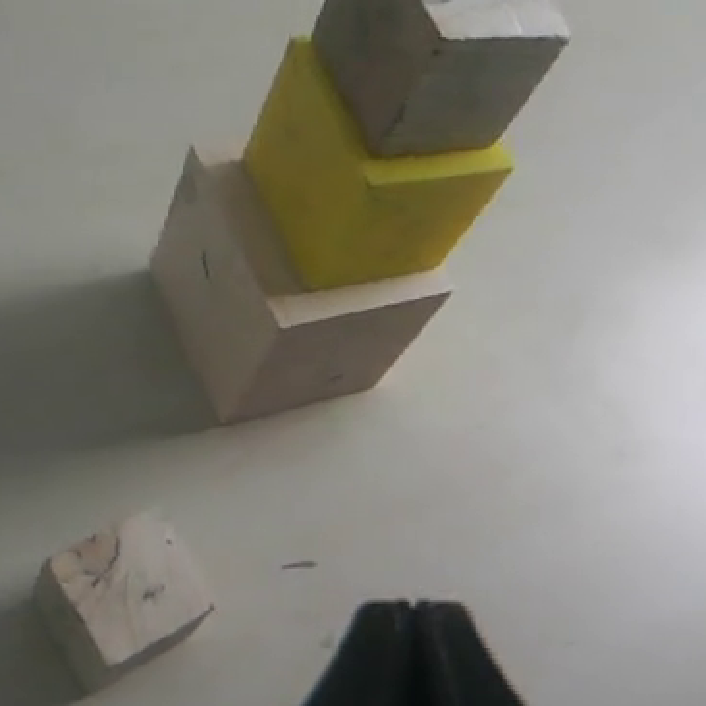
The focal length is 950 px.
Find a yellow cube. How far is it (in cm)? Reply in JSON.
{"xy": [361, 217], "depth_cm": 30.2}
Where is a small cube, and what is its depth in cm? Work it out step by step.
Position in the image: (434, 76)
Edges: (332, 79), (543, 79)
Size in pixels = 543 - 332 = 211 px
Physical size ≈ 6.4 cm
Distance from the camera = focal length · physical size / size in pixels = 950 · 6.4 / 211 = 28.8 cm
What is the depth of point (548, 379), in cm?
47.5
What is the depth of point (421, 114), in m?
0.278
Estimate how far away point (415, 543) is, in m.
0.399
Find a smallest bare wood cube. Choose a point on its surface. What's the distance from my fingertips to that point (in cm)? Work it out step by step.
Where the fingertips would meet: pixel (424, 673), depth ≈ 12.0 cm
Smallest bare wood cube: pixel (120, 597), depth ≈ 29.8 cm
Ahead = object depth - fingertip depth = 29.8 - 12.0 = 17.8 cm
Right of the fingertips ≈ -9.3 cm
Down from the fingertips ≈ 2.3 cm
Straight-line distance = √(ahead² + right² + down²) = √(17.8² + (-9.3)² + 2.3²) = 20.2 cm
